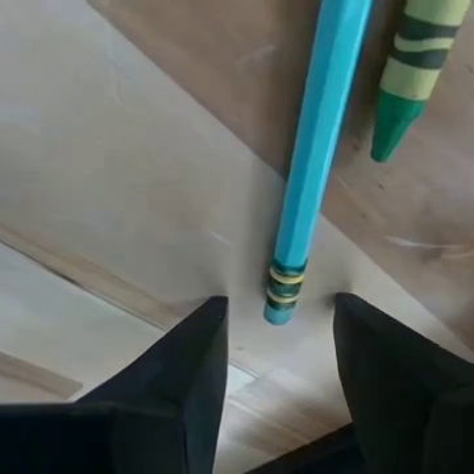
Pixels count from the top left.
Need the left-right offset of the green crayon located at <411, 79> wrt the fingertips.
Answer:
Right 0.6 inches.
Estimate the vertical offset, in the gripper's own frame, from the end-effector axis to the green crayon located at <411, 79>.
Answer:
Up 2.2 inches.
Camera distance of the teal pencil located at <316, 157>?
Answer:
Around 3.0 inches.
